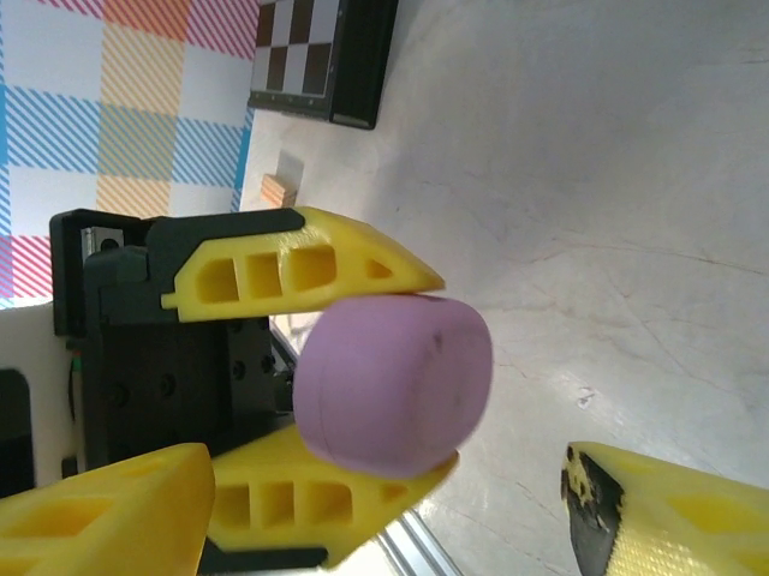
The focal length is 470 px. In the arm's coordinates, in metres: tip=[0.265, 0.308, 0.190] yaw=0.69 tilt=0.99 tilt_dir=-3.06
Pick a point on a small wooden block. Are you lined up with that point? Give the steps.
Small wooden block: at (281, 195)
Going straight down, the gripper lands at: (394, 465)
Gap right in the image ~ -0.380 m
Gap up in the image ~ 0.151 m
Image right, in the arm's axes = (cos(yaw), sin(yaw)) = (cos(0.69), sin(0.69)) = (0.771, 0.637)
Image up, in the arm's axes = (-sin(yaw), cos(yaw)) = (-0.637, 0.771)
Move = gap right * image right + gap up * image up = -0.380 * (0.771, 0.637) + 0.151 * (-0.637, 0.771) = (-0.389, -0.126) m
New position = tip + move = (0.265, 0.308) + (-0.389, -0.126) = (-0.124, 0.182) m
Length of the move = sqrt((-0.389)**2 + (-0.126)**2) = 0.409 m
Lined up (within 0.02 m)? 0.409 >= 0.02, so no
